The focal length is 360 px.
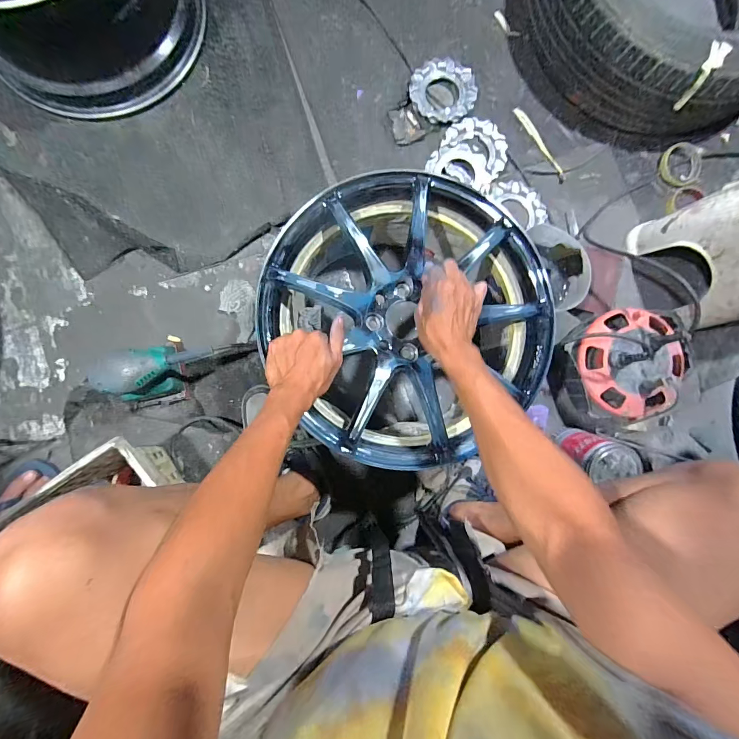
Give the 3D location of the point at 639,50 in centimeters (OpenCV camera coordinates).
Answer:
(45.3, -53.6, 60.3)

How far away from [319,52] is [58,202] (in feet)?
1.930

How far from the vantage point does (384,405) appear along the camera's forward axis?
0.719 metres

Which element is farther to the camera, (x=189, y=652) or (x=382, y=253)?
(x=382, y=253)

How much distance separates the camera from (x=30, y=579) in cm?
23.8

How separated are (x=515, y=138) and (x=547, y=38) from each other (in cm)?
16.9

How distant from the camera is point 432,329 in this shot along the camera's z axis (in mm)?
462

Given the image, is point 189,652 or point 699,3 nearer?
point 189,652

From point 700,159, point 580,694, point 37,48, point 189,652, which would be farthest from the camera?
point 700,159

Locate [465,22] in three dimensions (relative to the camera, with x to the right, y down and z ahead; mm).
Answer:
(199, -721, 747)

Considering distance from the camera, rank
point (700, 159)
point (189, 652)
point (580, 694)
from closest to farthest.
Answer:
1. point (189, 652)
2. point (580, 694)
3. point (700, 159)

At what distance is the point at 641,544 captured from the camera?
37.2cm

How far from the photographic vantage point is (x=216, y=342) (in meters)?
0.705

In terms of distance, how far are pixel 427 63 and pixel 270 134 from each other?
351 millimetres

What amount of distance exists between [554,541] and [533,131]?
810 mm

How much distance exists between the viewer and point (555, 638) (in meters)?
0.302

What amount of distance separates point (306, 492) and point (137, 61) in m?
0.845

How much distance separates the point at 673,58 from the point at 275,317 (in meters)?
0.776

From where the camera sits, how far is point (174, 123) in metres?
0.710

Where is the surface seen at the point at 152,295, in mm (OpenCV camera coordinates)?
(-420, -143, 695)

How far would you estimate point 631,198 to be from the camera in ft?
2.476

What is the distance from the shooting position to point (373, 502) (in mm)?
688
